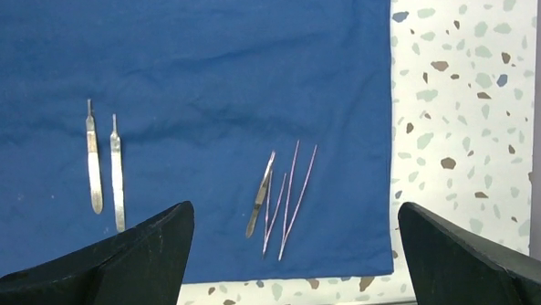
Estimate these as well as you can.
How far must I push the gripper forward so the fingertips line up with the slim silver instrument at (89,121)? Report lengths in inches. 7.5 inches
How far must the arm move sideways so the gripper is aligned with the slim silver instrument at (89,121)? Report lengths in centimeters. left: 21.5 centimeters
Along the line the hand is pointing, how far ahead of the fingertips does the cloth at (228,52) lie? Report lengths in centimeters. 25.2 centimeters
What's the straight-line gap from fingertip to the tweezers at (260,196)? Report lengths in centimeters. 24.9 centimeters
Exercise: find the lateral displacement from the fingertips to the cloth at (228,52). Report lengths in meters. left: 0.073 meters
